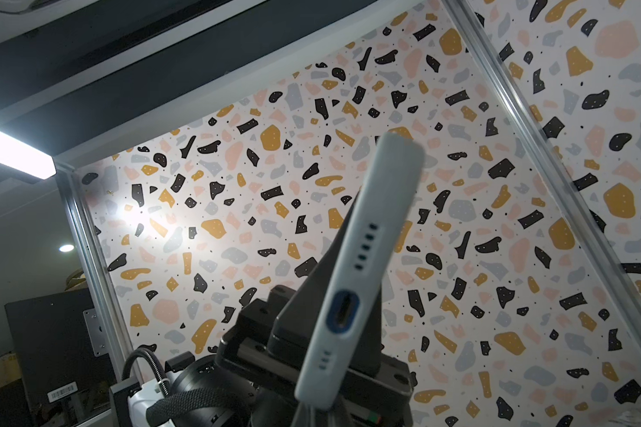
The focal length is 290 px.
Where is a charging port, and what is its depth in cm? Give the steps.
Location: (346, 301)
Edges: (335, 332), (349, 291)
Apparent span = √((349 - 335)² + (332 - 291)²) = 43 px
True span ≈ 1.0 cm
Distance = focal length × true span / apparent span = 290 × 1.0 / 43 = 6.7 cm
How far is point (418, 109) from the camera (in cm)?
71.8
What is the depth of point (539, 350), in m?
0.62
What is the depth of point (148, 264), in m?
0.69
